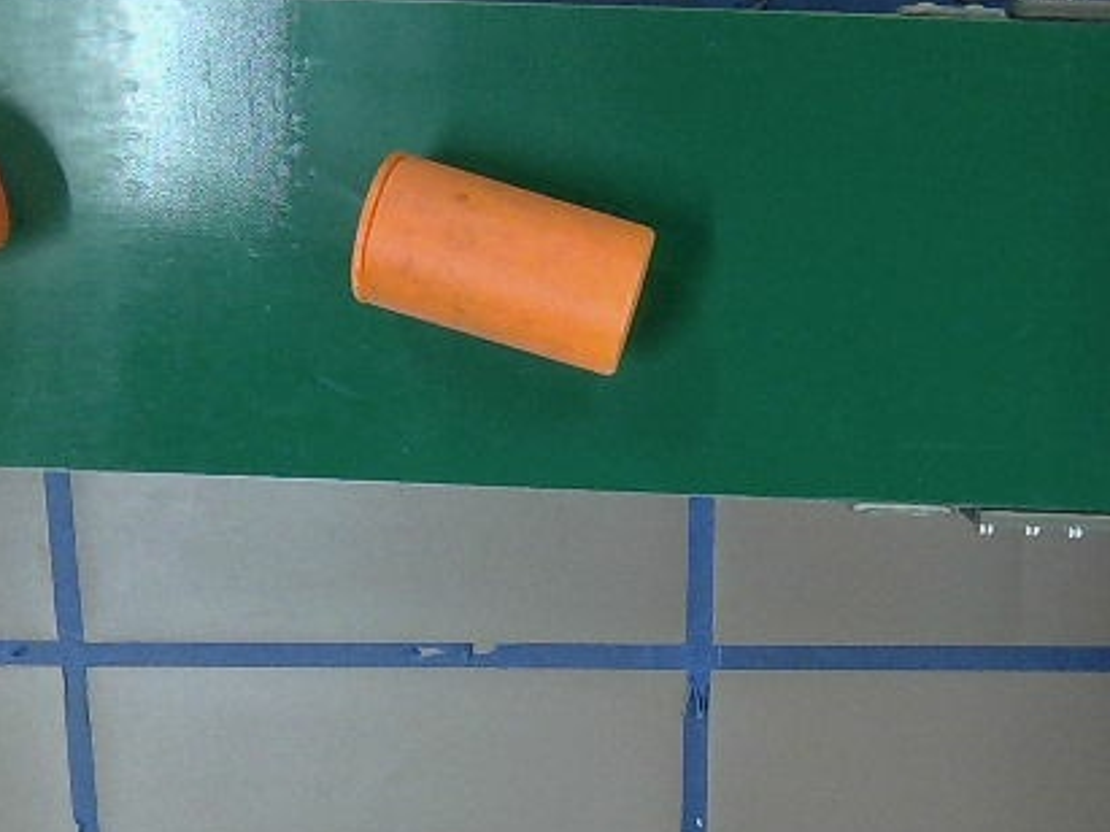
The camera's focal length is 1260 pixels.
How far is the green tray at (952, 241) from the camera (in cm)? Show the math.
Real size ≈ 14.7 cm
Edges: (504, 485), (520, 7)
Apparent size = √((520 − 504)² + (485 − 7)²) = 478 px
Distance = focal length × real size / apparent size = 1260 × 14.7 / 478 = 38.7 cm
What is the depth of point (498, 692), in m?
0.49
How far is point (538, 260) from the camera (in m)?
0.36
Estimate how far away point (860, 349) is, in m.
0.40
